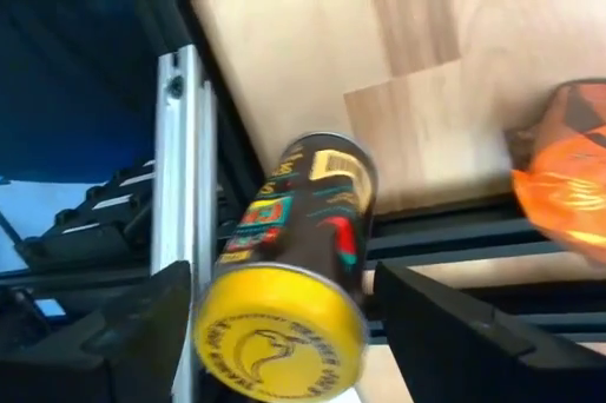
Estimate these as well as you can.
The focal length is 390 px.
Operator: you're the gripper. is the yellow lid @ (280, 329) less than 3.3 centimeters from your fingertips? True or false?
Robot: true
